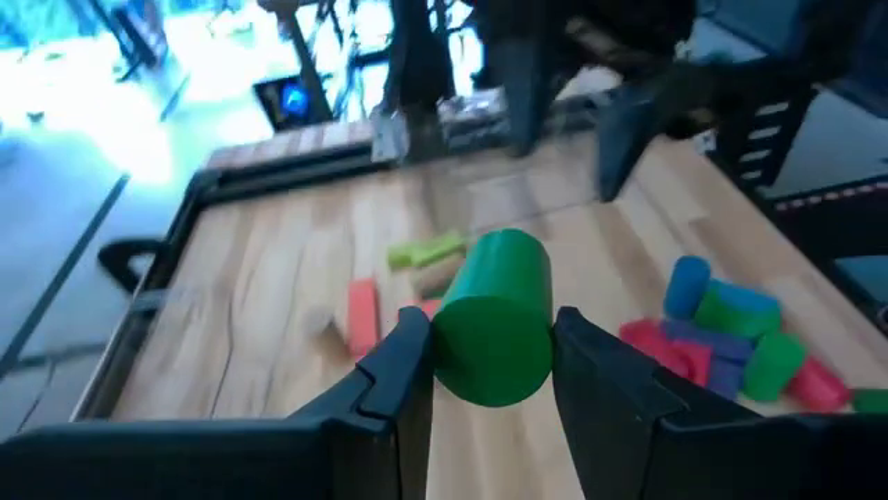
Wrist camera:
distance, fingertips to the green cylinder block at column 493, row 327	10 millimetres
